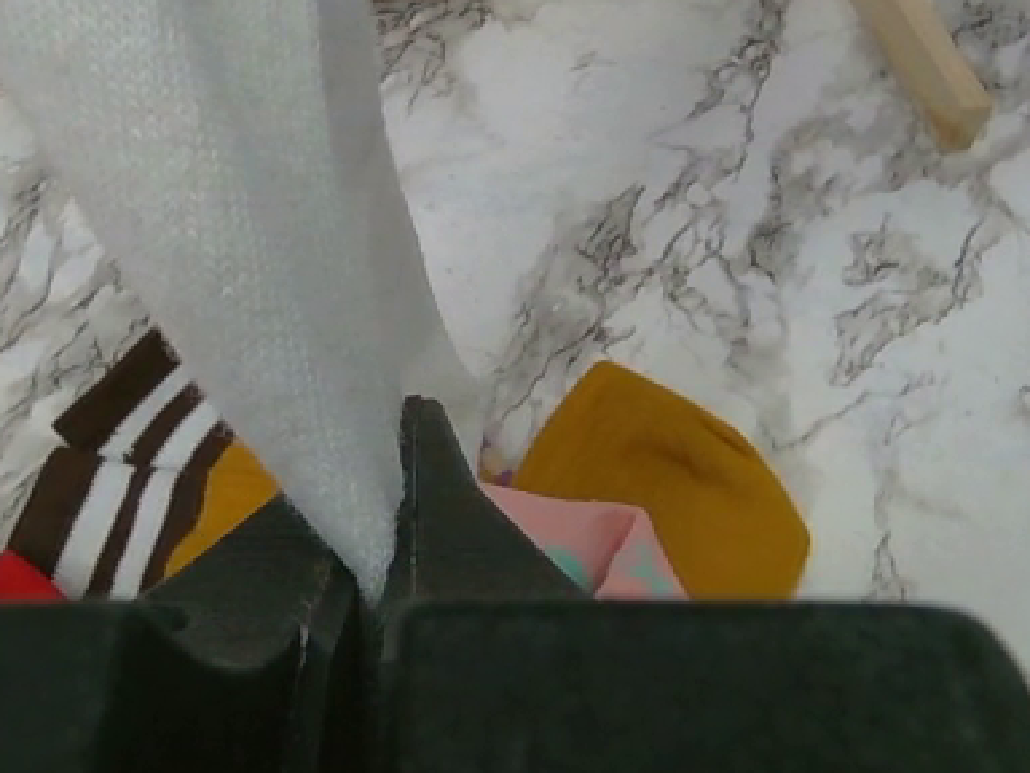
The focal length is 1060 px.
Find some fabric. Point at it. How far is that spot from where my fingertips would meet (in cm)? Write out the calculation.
Where the fingertips would meet: at (398, 423), depth ≈ 14.9 cm
Fabric: at (626, 438), depth ≈ 31.1 cm
Forward = object depth − fingertip depth = 31.1 − 14.9 = 16.2 cm
Right of the fingertips ≈ 6.0 cm
Down from the fingertips ≈ 2.5 cm
Total distance = √(forward² + right² + down²) = √(16.2² + 6.0² + 2.5²) = 17.5 cm
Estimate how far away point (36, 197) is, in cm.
39.4
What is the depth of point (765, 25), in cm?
43.5
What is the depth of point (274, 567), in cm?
8.7
